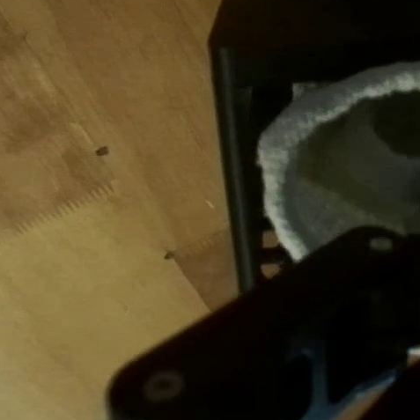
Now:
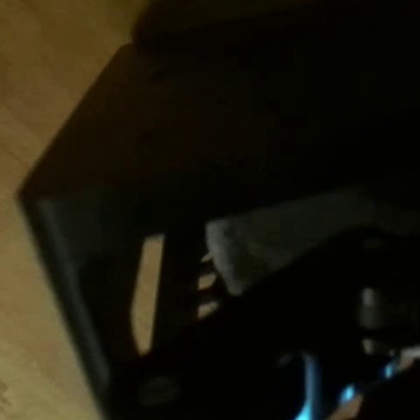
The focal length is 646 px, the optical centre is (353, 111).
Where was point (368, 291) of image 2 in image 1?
on the gripper
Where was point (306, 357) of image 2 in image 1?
on the gripper
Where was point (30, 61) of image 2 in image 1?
out of view
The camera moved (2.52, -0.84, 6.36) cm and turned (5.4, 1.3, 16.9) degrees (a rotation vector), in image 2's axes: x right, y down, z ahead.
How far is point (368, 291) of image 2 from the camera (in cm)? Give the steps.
In image 1: it moves with the camera, so can't triangulate
Depth by eye ≈ 11.6 cm
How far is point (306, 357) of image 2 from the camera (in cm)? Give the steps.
In image 1: it moves with the camera, so can't triangulate
Depth by eye ≈ 10.4 cm
